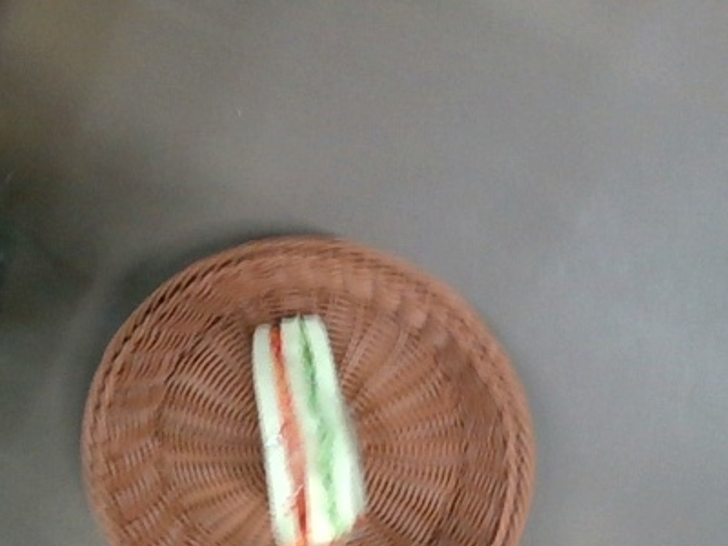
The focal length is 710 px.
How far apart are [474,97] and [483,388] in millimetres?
190

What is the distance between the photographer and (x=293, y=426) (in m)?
0.412

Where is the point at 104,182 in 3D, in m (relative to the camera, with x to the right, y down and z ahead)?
(-0.181, -0.062, 0.489)

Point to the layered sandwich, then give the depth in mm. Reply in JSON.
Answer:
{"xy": [304, 434], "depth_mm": 408}

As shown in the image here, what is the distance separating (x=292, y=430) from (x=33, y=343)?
22.2 centimetres

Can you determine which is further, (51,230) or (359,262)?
(51,230)

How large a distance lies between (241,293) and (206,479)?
139 millimetres

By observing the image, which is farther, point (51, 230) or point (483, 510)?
point (51, 230)

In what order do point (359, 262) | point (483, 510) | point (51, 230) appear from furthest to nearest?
point (51, 230)
point (483, 510)
point (359, 262)

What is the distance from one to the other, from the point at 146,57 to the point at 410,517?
14.38 inches

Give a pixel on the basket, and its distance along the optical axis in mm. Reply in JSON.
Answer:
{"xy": [173, 510], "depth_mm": 491}

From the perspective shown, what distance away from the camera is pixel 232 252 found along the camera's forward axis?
432mm

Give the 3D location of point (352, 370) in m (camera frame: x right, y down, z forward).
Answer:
(-0.008, 0.066, 0.476)

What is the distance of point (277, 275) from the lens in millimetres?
448

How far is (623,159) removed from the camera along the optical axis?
47.7 cm

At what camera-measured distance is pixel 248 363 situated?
481 mm

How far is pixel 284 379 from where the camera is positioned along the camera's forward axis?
1.422 ft

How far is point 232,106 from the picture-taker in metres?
0.482

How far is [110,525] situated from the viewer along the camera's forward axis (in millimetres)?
453
